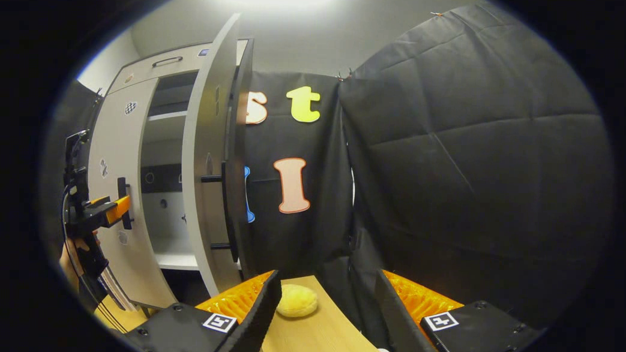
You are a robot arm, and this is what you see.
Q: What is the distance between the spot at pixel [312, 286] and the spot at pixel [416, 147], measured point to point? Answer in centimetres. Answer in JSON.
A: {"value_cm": 79.4}
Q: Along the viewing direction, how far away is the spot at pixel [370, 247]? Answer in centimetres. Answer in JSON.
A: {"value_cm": 80.9}
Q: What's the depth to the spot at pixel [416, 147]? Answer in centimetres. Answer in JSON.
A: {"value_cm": 53.9}
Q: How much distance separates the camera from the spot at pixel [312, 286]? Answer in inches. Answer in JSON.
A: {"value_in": 30.0}
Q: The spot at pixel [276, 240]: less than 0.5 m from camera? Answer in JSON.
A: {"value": false}
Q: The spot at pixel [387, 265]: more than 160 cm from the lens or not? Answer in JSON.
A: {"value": false}
